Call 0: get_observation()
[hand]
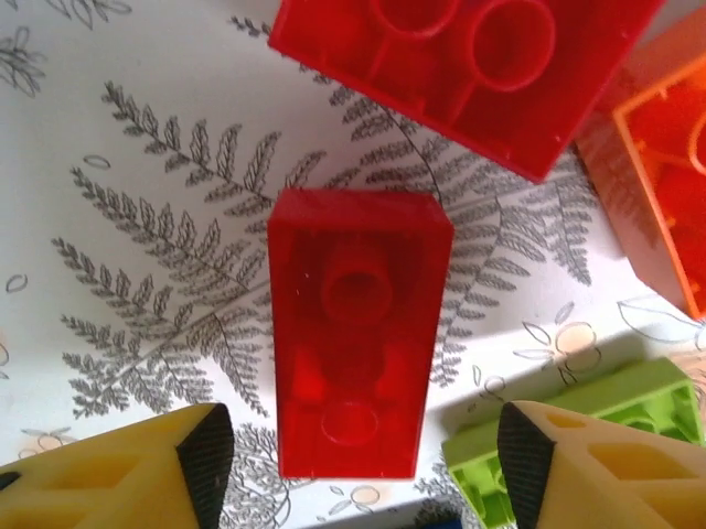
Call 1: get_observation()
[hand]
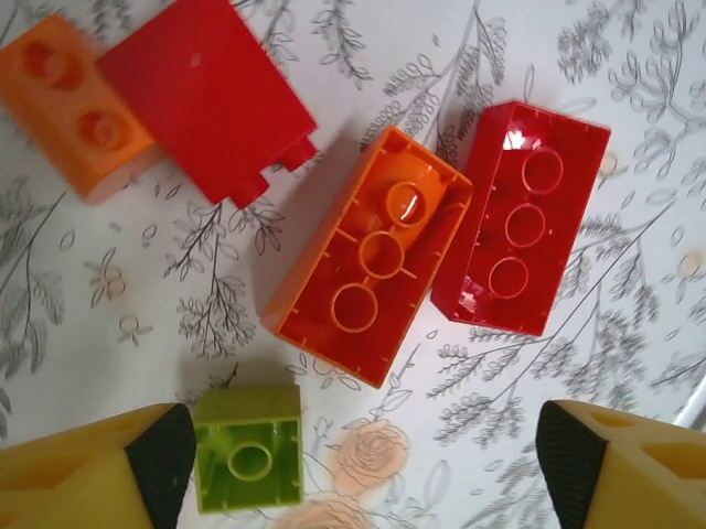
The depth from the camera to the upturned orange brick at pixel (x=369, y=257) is 4.7 in.
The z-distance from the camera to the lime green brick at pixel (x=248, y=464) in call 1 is 5.2 in.
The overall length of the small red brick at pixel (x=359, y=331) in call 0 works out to 2.6 in.
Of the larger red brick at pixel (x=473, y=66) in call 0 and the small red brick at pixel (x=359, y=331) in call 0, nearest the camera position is the larger red brick.
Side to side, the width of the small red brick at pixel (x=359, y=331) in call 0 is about 1.2 in.
